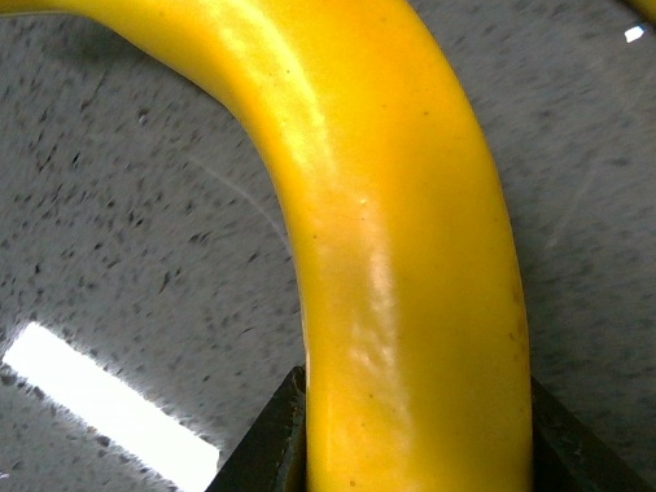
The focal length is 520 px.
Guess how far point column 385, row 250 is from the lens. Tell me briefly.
Roughly 70 millimetres.
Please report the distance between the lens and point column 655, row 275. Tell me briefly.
Depth: 131 millimetres.
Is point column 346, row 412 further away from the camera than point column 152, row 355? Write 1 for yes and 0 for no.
0
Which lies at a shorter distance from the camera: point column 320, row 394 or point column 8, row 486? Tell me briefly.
Point column 320, row 394 is closer.
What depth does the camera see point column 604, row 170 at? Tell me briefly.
About 139 millimetres.
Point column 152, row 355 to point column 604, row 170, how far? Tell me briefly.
Roughly 128 millimetres.
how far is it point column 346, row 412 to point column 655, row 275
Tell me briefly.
Just about 104 millimetres.
